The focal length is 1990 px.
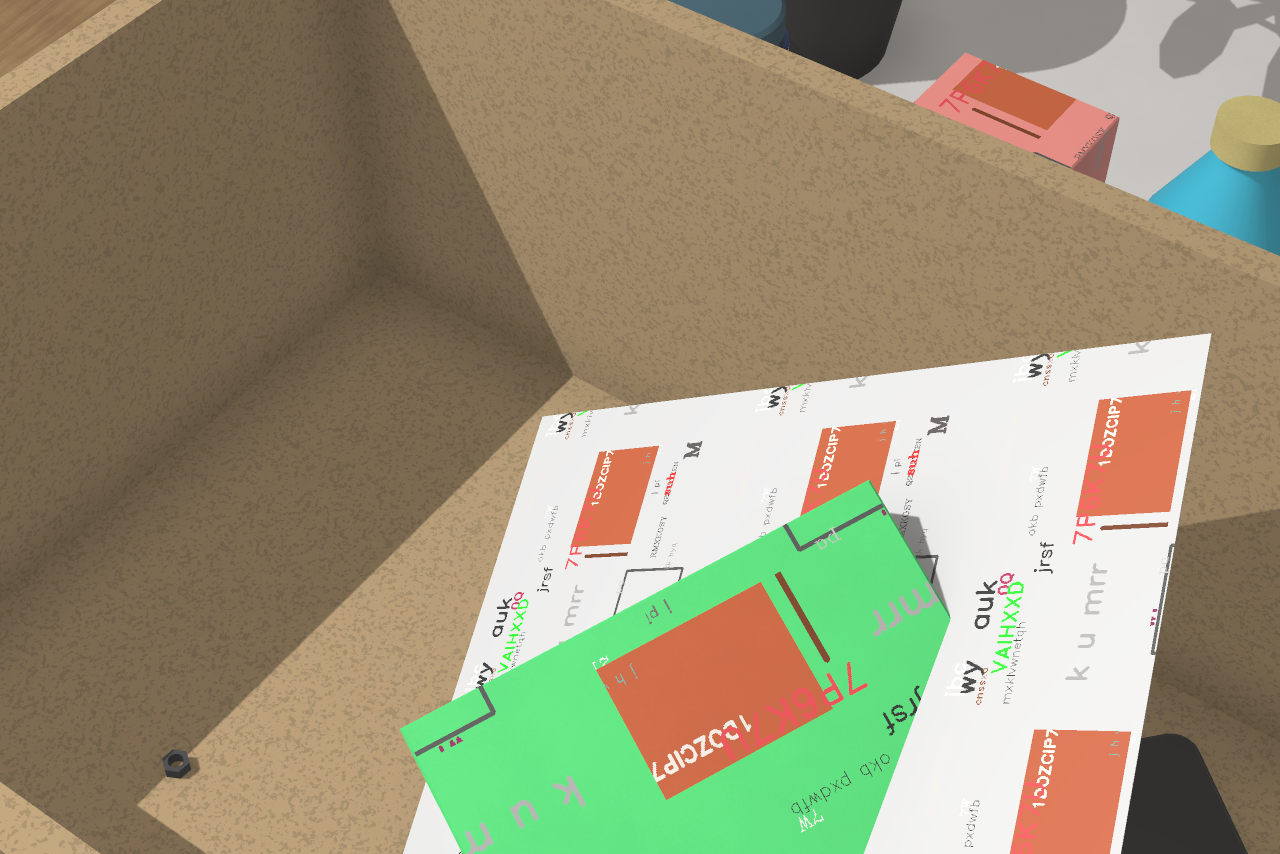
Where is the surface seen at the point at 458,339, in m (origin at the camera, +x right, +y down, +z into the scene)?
(-0.086, -0.041, 0.940)

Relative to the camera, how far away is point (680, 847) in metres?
0.608

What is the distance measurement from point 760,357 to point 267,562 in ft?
0.744

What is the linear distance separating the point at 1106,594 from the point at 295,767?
0.341 metres

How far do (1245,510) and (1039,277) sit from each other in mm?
114

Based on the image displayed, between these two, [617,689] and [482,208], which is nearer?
[617,689]

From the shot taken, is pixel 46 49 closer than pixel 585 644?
No

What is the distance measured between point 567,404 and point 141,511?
0.195 m

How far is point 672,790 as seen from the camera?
0.613m

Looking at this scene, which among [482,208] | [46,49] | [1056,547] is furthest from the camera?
[482,208]

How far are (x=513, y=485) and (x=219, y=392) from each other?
0.142m

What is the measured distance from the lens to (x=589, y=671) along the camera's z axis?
0.623 meters

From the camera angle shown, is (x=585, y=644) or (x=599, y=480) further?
(x=599, y=480)

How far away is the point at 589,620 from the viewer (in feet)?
2.425

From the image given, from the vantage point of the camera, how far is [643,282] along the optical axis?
85.0 centimetres

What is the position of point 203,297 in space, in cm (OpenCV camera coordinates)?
(-18.8, -5.6, 85.8)

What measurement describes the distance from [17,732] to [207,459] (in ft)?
0.508

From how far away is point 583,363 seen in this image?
0.914 m

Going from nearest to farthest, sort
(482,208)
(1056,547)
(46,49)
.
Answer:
(1056,547) → (46,49) → (482,208)

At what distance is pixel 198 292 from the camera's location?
2.802 ft

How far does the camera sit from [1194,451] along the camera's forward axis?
71.9 cm

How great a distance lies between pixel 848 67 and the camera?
1067 mm

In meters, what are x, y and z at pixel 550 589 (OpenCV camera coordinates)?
(-0.034, 0.062, 0.762)
